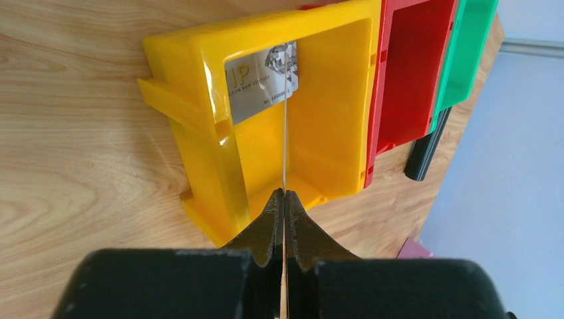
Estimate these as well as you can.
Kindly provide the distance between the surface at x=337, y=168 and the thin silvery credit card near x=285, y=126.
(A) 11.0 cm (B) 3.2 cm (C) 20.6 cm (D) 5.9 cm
(D) 5.9 cm
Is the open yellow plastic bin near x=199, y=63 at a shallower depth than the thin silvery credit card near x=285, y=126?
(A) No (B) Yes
(B) Yes
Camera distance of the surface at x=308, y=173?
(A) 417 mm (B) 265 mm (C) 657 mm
(B) 265 mm
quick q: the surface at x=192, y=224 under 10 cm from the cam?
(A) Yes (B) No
(B) No
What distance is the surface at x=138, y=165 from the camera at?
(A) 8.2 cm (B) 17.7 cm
(B) 17.7 cm
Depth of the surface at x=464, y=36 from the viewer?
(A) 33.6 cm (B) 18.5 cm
(A) 33.6 cm
